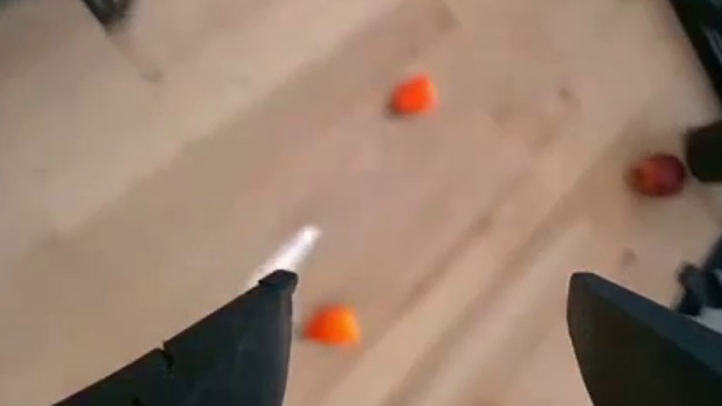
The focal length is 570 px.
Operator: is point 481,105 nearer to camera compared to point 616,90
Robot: yes
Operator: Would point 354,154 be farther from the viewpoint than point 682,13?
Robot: no
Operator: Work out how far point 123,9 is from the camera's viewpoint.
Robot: 14.2 inches
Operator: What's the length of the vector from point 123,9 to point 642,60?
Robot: 20.3 inches
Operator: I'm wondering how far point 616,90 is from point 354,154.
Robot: 12.5 inches
